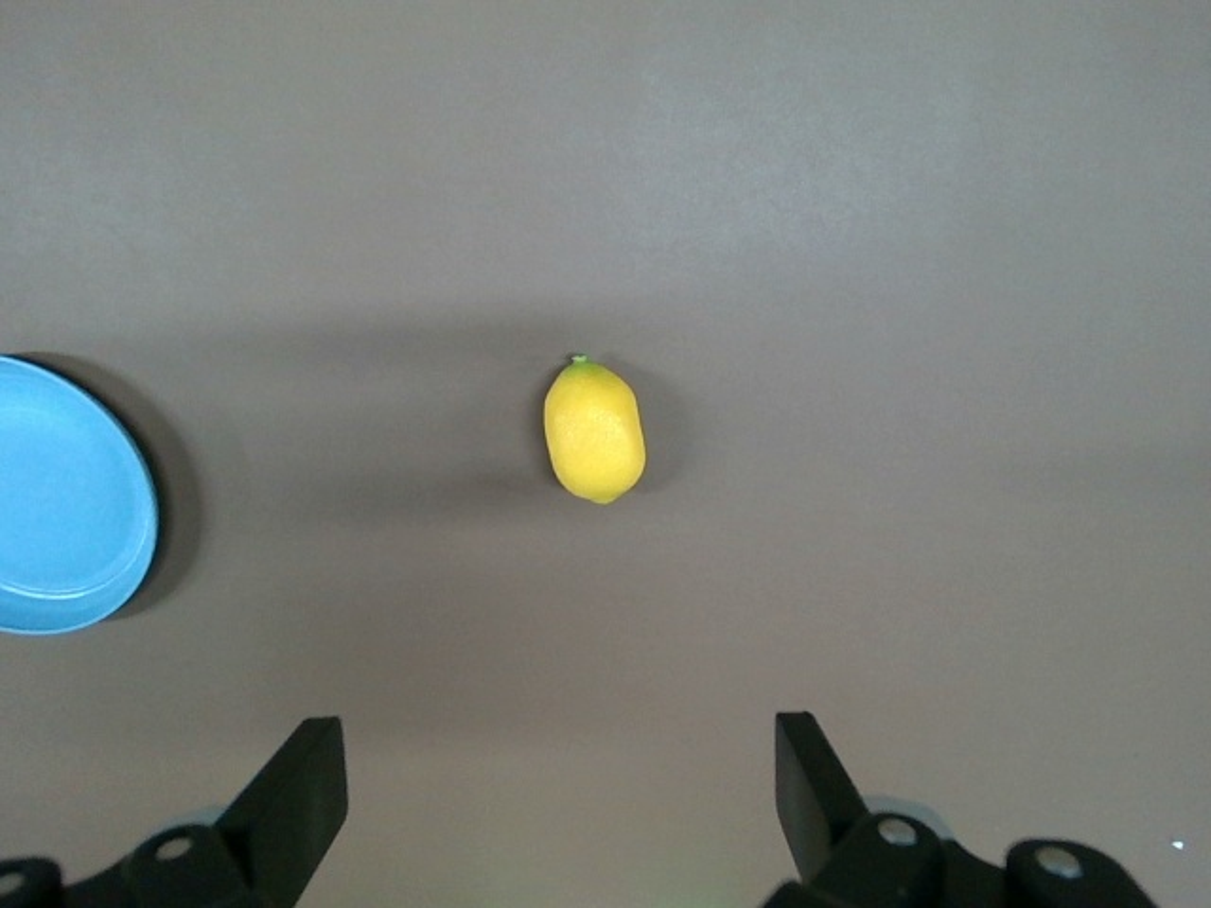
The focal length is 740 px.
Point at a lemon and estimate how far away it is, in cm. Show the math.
Pixel: (591, 415)
Edges: (579, 356), (606, 501)
Span in the image = sqrt((606 - 579)**2 + (501 - 356)**2) = 147 px
Physical span ~ 9.3 cm
Depth = focal length * physical span / span in the image = 740 * 9.3 / 147 = 46.8 cm
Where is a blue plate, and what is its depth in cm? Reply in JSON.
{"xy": [78, 492], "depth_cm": 50.4}
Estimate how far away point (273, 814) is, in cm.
11.7
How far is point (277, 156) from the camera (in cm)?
44.5
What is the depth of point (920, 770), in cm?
55.9
